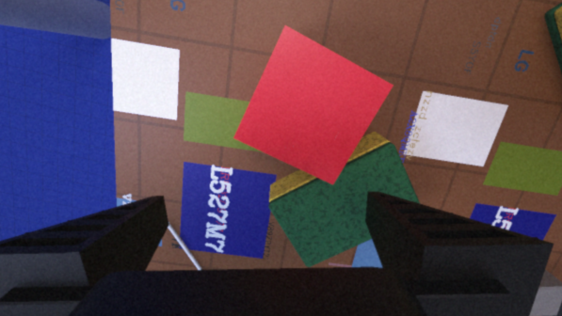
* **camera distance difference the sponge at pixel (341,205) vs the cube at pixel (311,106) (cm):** 4.5
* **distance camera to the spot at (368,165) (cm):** 17.4
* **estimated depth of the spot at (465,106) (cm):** 19.7
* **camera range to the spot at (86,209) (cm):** 90.8
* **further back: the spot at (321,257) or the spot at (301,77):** spot at (321,257)
